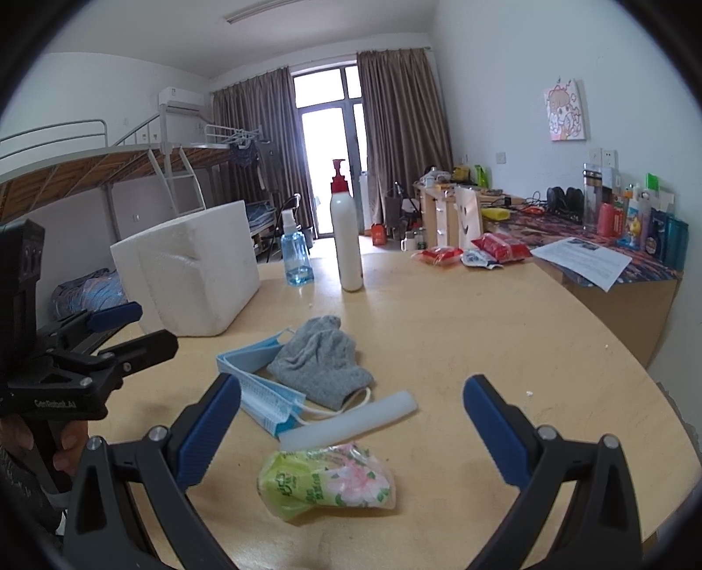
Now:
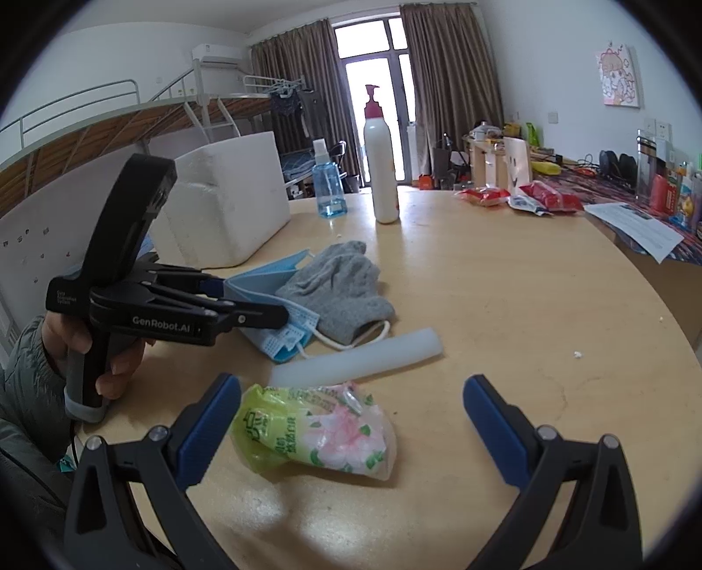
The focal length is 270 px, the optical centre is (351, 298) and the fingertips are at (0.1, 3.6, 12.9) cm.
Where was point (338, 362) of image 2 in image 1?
[334, 425]
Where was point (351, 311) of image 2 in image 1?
[338, 381]
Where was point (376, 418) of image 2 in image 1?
[376, 465]
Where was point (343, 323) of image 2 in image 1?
[333, 392]
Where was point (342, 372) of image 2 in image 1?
[338, 433]
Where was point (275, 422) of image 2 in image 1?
[303, 478]
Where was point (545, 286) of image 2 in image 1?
[499, 340]
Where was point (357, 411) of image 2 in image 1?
[362, 462]
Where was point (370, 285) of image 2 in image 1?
[349, 356]
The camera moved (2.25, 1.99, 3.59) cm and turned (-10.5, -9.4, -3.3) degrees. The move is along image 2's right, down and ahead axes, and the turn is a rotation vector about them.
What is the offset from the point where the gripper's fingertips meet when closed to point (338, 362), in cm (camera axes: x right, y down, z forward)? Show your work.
Match in image 1: (334, 425)
Lens distortion: small
Corrected for the turn = (334, 425) rotated by (10.5, 9.4, 3.3) degrees = (373, 369)
Parallax in x = 373 - 338 = 35 px
Pixels from centre = 373 - 351 = 22 px
Depth = (focal length * move right - pixels from centre * move ahead) / parallax = (270 * 2.25 - 22 * 3.59) / 35 = (607.5 - 78.98) / 35 = 528.52 / 35 = 15.1 cm
Right of the camera = (x - centre x) * depth / focal length = (338 - 351) * 15.1 / 270 = -0.7 cm
Down from the camera = (y - centre y) * depth / focal length = (362 - 298) * 15.1 / 270 = 3.6 cm
Offset = (right, down, depth) - fingertips = (-0.7, 3.6, 15.1) - (0.1, 3.6, 12.9) = (-0.8, 0.0, 2.2) cm
Between the fingers? no
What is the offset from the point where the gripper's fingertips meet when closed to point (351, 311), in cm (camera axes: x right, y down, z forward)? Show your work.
Match in image 1: (338, 381)
Lens distortion: small
Corrected for the turn = (338, 381) rotated by (10.5, 9.4, 3.3) degrees = (379, 330)
Parallax in x = 379 - 351 = 28 px
Pixels from centre = 379 - 351 = 28 px
Depth = (focal length * move right - pixels from centre * move ahead) / parallax = (270 * 2.25 - 28 * 3.59) / 28 = (607.5 - 100.52) / 28 = 506.98 / 28 = 18.1 cm
Right of the camera = (x - centre x) * depth / focal length = (351 - 351) * 18.1 / 270 = 0.0 cm
Down from the camera = (y - centre y) * depth / focal length = (311 - 298) * 18.1 / 270 = 0.9 cm
Offset = (right, down, depth) - fingertips = (0.0, 0.9, 18.1) - (0.1, 3.6, 12.9) = (-0.1, -2.7, 5.2) cm
Between the fingers? no
